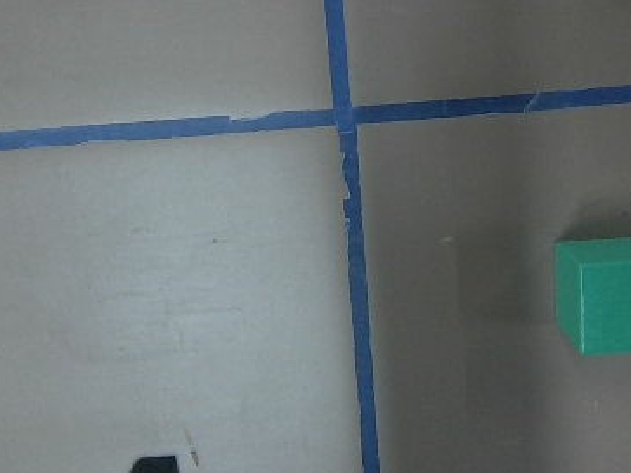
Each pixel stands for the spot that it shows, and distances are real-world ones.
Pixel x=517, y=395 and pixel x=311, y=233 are 15.6 cm apart.
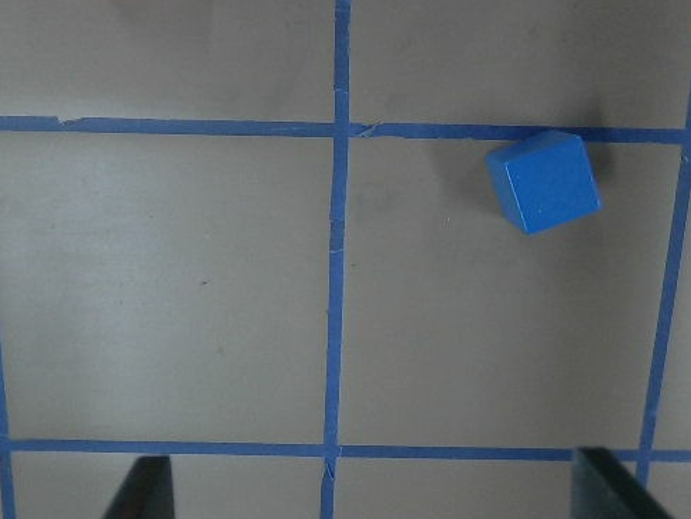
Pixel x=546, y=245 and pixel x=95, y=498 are 38.8 cm apart.
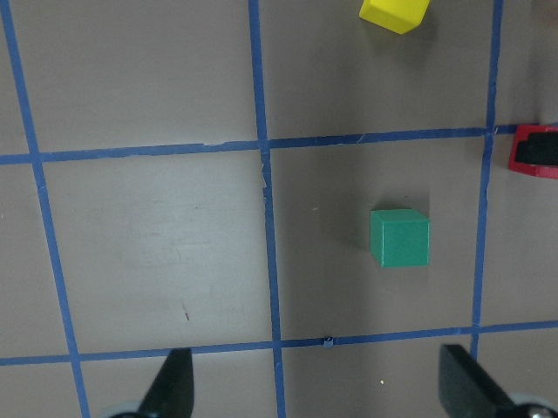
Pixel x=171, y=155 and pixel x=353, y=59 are 21.4 cm apart.
